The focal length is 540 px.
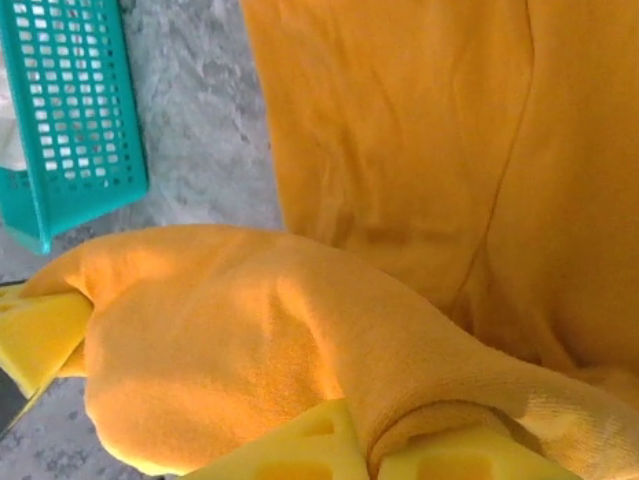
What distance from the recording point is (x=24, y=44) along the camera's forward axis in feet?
1.467

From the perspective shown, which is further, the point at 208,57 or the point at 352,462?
the point at 208,57

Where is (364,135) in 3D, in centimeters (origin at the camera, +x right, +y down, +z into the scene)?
(2.2, -5.0, 25.6)

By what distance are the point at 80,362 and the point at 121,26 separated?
38.5 cm

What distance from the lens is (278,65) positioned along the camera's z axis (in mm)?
302

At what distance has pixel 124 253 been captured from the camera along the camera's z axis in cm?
21.0

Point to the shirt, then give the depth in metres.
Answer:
[502,101], 0.191 metres

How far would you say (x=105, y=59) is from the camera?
0.501 m

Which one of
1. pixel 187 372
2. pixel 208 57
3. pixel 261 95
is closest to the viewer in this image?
pixel 187 372

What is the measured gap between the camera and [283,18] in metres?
0.290

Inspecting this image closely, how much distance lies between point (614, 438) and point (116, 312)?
16.8 centimetres

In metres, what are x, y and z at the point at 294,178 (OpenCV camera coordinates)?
(-0.014, -0.036, 0.315)

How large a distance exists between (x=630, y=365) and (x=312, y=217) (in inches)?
7.24

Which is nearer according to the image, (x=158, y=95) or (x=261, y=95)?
(x=261, y=95)

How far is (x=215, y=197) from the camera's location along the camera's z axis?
0.431 metres

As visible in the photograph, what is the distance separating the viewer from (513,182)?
0.619 ft

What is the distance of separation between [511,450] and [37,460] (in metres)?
0.779

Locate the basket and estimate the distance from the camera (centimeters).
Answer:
[57, 59], 46.8 centimeters

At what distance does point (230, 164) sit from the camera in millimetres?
400
